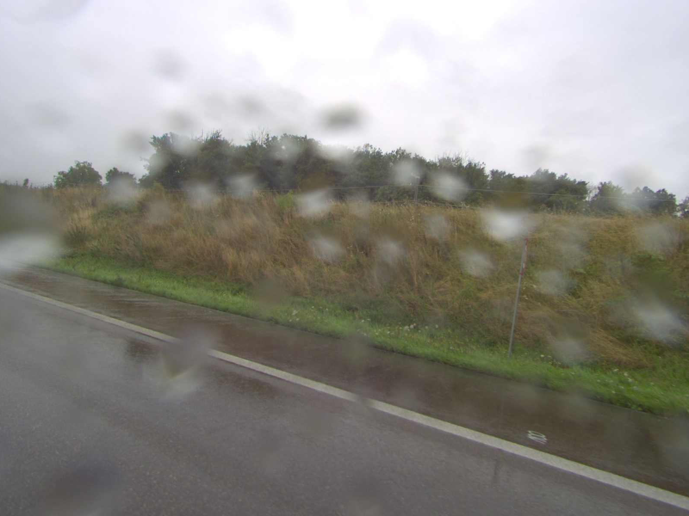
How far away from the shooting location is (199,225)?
20.9 metres

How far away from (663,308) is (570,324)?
81.1 inches

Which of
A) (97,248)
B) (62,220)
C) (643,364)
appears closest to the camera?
(643,364)

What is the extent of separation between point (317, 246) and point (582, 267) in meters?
9.34

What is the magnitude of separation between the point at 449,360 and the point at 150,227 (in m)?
18.2

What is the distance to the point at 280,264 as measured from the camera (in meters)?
16.4

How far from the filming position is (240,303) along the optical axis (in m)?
12.2

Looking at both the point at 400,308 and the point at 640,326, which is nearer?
the point at 640,326

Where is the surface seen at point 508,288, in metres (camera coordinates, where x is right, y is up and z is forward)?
(4.77, -0.86, 12.36)

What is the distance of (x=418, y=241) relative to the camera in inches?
644

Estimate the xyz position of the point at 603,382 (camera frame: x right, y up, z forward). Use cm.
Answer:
(463, -213, 753)

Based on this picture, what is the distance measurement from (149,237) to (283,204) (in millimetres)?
6446

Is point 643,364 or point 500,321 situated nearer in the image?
point 643,364

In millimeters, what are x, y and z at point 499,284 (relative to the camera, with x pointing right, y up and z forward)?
(4674, -777, 12782)

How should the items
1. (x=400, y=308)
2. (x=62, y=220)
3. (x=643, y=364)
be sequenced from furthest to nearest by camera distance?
(x=62, y=220) → (x=400, y=308) → (x=643, y=364)

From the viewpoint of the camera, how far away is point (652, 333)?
1019 cm

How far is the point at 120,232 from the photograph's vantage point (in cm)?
2306

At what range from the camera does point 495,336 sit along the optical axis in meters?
11.0

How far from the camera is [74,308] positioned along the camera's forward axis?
28.6 feet

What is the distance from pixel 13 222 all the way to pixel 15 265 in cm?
1255

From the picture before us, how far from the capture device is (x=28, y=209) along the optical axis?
102 feet

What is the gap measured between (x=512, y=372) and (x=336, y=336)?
3.80m
